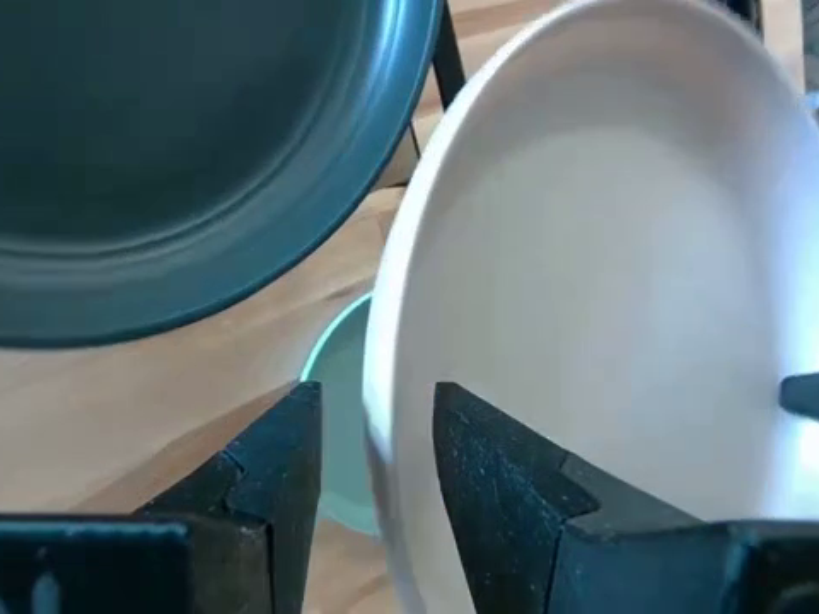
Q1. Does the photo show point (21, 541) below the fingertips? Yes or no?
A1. Yes.

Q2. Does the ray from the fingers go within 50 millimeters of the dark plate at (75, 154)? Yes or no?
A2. No.

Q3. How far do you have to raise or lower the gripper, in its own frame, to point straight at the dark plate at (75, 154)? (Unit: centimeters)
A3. Up: 5 centimeters.

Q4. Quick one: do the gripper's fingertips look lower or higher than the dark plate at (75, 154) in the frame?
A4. Lower.

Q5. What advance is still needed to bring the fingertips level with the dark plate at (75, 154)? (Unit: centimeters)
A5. 4 centimeters.

